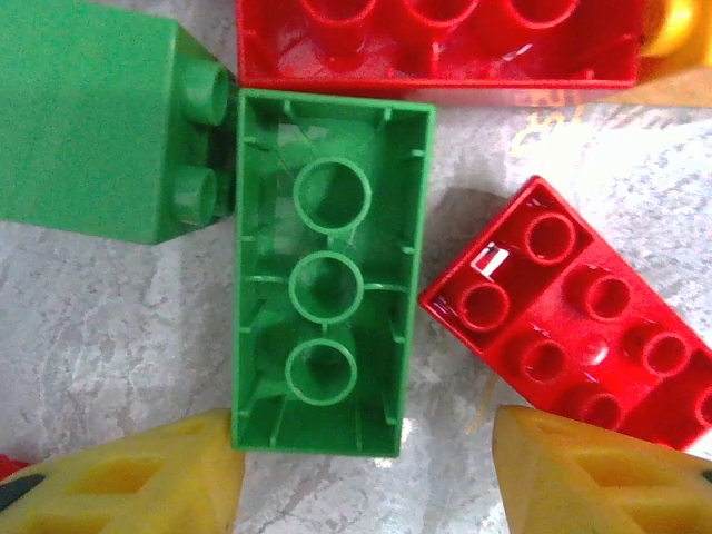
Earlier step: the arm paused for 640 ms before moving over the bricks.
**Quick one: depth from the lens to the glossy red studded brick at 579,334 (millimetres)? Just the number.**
83

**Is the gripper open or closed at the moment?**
It's open.

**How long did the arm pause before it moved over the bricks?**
The arm paused for 640 ms.

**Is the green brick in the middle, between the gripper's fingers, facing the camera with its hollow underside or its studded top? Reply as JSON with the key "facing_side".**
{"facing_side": "hollow underside"}

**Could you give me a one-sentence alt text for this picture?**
Green and red toy building bricks lie on a mottled grey surface, with two yellow gripper fingers at the bottom of the view.

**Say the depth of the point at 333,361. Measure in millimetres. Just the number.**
99

